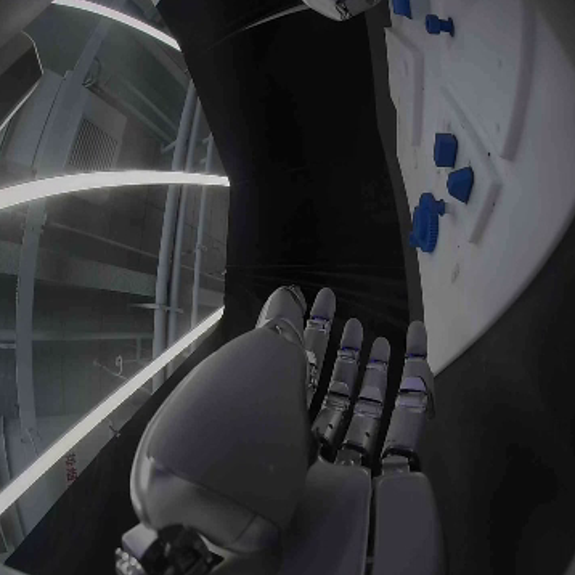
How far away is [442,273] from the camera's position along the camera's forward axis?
18.2 centimetres

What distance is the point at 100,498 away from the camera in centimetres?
45.9

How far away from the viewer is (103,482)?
0.511 meters

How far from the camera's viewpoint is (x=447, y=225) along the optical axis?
16.6cm

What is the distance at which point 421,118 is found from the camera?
198mm

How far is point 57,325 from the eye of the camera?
1.384m

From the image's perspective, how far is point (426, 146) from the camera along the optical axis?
7.87 inches

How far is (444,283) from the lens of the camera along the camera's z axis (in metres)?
0.179

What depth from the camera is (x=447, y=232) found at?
0.167 m
